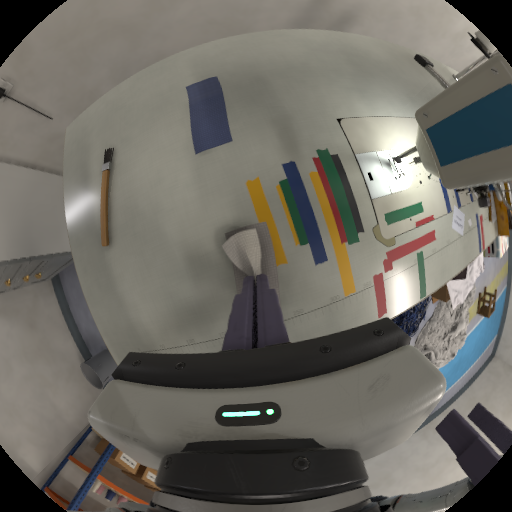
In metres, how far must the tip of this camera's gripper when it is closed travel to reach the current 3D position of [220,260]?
0.052

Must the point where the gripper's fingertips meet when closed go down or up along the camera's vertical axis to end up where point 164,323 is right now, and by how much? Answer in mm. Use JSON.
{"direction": "down", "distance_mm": 61}

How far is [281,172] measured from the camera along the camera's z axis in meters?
0.210

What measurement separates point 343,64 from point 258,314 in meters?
0.400

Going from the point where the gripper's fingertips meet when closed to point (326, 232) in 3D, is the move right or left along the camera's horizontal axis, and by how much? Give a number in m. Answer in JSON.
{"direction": "right", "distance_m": 0.083}

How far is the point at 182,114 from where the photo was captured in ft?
0.661

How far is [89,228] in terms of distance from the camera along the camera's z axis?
0.220m

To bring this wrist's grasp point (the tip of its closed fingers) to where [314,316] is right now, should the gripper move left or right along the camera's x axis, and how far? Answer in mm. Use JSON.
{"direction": "right", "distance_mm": 73}

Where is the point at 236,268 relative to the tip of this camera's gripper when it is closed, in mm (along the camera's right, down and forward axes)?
(-24, -17, 16)

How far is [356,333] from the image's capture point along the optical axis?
0.067 meters

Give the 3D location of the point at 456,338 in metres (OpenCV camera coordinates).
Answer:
(1.794, 0.738, 0.912)

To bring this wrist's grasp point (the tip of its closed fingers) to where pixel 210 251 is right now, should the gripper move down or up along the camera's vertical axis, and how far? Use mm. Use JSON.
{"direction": "up", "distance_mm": 37}

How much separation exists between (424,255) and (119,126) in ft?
1.719

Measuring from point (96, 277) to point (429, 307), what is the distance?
180.5cm

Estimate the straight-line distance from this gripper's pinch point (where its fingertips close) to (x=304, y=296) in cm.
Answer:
6.4

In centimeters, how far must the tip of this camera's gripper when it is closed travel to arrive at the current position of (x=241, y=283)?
2.5

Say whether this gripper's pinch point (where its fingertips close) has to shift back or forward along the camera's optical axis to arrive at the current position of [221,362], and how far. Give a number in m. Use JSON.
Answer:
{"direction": "back", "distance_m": 0.139}

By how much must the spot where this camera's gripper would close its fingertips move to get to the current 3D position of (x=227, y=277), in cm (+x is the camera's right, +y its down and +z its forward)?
(-3.5, -0.6, 1.8)

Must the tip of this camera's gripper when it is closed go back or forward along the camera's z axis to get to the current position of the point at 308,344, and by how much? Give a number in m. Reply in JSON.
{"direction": "back", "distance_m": 0.137}

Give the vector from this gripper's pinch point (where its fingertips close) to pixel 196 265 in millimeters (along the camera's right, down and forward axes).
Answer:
(-72, -20, 17)
